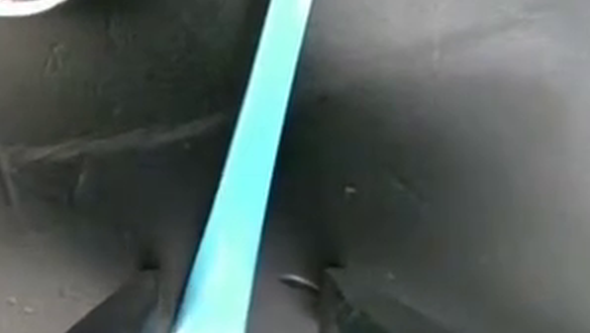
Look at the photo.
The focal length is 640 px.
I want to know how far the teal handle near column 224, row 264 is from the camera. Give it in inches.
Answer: Approx. 3.4 in
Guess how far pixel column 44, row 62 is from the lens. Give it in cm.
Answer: Approx. 7.5 cm
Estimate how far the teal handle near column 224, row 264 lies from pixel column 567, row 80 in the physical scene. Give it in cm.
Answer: Approx. 4.9 cm
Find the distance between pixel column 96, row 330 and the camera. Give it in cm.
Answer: Approx. 7.6 cm
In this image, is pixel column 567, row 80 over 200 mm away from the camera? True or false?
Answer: False
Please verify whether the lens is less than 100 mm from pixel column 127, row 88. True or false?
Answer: True
